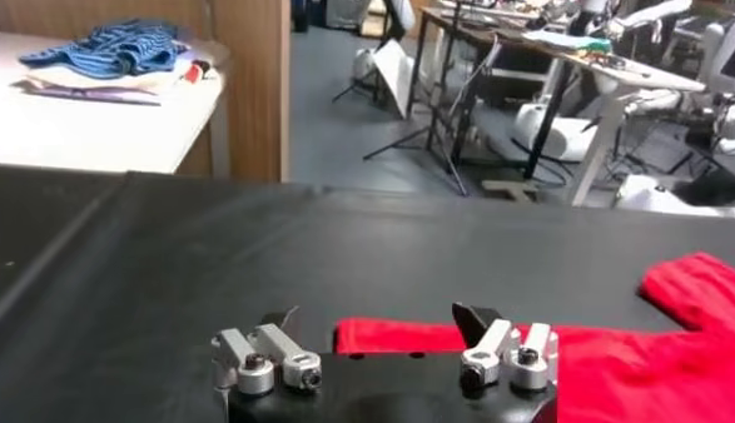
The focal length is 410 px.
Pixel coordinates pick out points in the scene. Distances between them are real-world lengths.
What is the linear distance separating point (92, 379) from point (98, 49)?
2.136 feet

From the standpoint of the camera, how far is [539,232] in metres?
0.49

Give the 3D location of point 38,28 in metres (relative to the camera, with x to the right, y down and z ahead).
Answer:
(-0.811, -0.451, 0.998)

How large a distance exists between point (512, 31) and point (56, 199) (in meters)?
2.13

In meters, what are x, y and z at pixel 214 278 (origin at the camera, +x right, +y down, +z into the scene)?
(-0.132, 0.058, 0.353)

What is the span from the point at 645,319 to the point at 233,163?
96.3 cm

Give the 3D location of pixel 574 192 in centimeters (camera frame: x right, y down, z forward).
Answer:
(88.3, -8.3, 176.2)

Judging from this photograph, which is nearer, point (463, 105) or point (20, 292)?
point (20, 292)

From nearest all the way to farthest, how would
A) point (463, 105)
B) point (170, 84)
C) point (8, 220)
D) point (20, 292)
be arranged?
point (20, 292) → point (8, 220) → point (170, 84) → point (463, 105)

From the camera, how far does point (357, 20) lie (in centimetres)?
550.8

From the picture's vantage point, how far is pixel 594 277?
0.43 metres

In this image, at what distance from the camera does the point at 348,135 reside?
2684 mm

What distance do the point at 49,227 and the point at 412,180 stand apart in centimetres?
196.9

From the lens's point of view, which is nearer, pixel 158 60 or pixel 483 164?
pixel 158 60

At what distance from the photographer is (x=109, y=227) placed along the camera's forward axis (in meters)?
0.39

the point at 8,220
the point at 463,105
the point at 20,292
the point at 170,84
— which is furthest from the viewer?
the point at 463,105

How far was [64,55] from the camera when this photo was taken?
641mm

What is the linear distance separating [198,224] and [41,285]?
13.5 cm

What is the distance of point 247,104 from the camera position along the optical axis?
0.97 m

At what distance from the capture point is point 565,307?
38.4 cm

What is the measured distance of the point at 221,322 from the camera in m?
0.31

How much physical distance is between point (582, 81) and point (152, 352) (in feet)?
9.98
